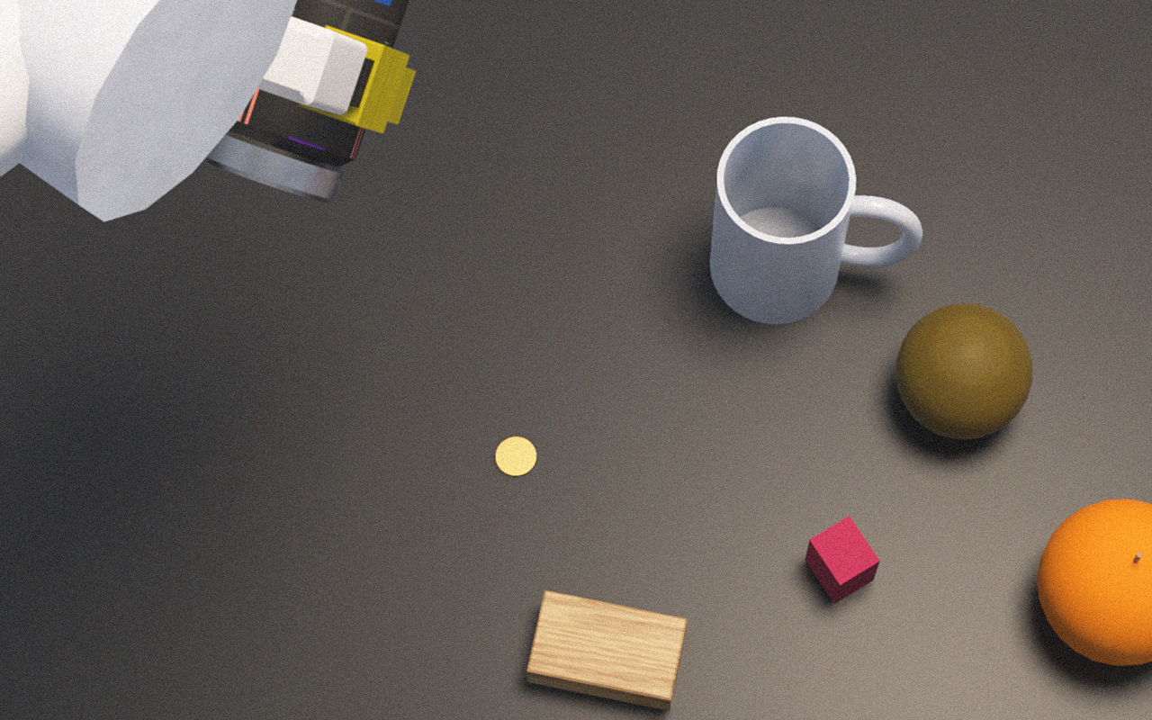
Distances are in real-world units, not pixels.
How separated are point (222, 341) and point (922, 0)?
1.346 feet

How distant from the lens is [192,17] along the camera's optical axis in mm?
790

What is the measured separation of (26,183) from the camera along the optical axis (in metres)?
1.42

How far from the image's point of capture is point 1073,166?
1411mm

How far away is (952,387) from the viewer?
4.287ft

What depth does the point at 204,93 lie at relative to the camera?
32.65 inches

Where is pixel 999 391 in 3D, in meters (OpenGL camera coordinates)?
(0.203, -0.015, -1.308)

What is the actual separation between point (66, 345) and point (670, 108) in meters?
0.34

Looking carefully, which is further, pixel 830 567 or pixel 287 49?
pixel 830 567

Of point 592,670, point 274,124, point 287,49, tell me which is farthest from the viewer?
point 592,670

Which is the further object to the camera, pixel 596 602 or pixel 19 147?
pixel 596 602

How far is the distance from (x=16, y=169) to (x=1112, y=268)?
568 millimetres

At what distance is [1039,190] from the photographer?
55.38 inches

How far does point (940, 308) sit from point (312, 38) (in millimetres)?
490

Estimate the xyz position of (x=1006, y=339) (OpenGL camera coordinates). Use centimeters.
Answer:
(20.7, 1.0, -131.3)

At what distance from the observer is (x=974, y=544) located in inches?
52.82

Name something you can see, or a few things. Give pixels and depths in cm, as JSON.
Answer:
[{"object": "block", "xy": [841, 559], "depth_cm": 130.4}, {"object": "ball", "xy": [964, 371], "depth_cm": 130.4}]

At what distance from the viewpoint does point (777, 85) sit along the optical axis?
1429 millimetres
